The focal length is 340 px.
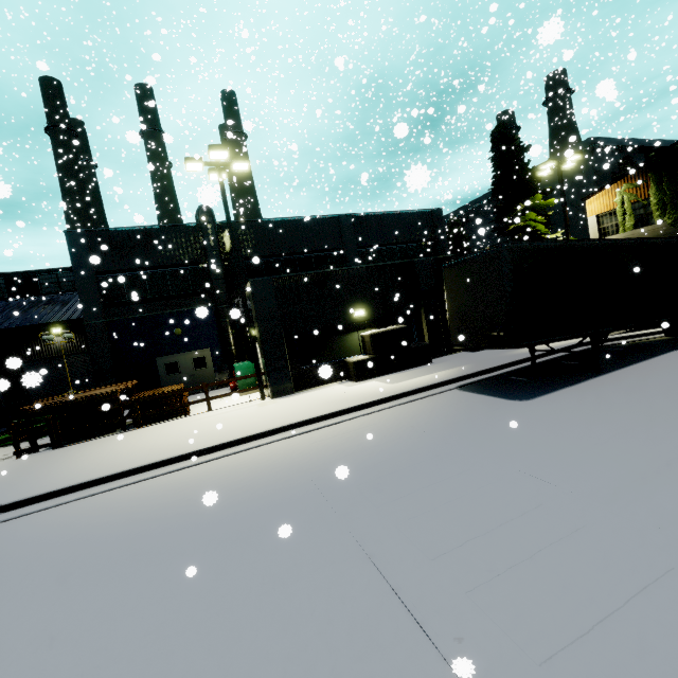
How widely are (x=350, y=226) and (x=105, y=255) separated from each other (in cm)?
1515

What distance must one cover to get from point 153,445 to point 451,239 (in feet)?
147

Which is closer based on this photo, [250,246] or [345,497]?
[345,497]

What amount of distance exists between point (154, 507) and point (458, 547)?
18.9 ft

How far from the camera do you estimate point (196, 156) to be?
951 centimetres

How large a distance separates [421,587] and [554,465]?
11.1 feet

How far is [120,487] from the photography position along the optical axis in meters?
8.04

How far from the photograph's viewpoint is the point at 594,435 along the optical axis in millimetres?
6414

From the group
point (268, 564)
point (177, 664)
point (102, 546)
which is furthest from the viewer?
point (102, 546)

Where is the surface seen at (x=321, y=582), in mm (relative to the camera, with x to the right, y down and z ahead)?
(-206, 2866, 3996)

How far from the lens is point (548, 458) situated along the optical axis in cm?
590

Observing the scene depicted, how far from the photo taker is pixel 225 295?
20078mm

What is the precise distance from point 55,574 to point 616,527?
25.3 ft

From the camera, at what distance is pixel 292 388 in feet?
47.1

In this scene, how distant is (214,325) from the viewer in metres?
21.0

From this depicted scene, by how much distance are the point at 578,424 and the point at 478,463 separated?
2655 millimetres

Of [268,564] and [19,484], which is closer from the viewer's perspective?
[268,564]

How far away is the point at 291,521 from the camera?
17.6 feet

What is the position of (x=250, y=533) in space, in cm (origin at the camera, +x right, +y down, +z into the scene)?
(-137, 300, 524)

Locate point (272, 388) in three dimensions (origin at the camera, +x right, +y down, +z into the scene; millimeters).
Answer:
(-2748, 2045, 14070)

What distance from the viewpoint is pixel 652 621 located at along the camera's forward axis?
2.90 m

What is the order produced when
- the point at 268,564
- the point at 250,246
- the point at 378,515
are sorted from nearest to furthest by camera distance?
the point at 268,564
the point at 378,515
the point at 250,246

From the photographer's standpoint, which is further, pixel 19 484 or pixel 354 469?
pixel 19 484
